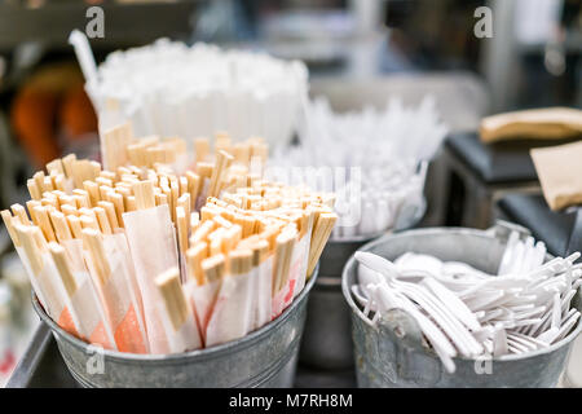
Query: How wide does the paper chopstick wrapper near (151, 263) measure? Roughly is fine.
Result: 1 inch
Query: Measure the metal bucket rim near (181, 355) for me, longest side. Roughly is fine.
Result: 6 inches
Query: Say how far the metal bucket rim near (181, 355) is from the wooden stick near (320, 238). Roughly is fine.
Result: 5 inches
